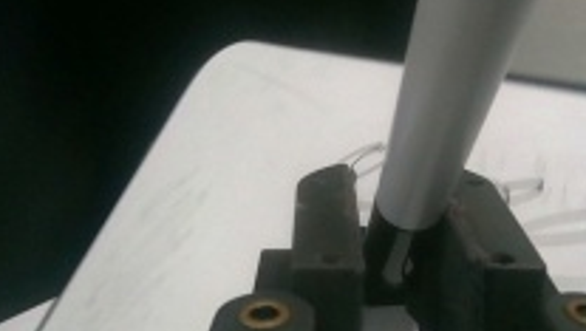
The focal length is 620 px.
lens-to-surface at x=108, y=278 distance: 31.2 cm
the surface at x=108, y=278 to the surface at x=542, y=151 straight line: 21.8 cm
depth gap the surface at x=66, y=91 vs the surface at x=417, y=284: 98.0 cm
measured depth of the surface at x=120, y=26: 110.7 cm
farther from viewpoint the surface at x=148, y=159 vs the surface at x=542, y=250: the surface at x=148, y=159
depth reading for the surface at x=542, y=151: 19.3 cm
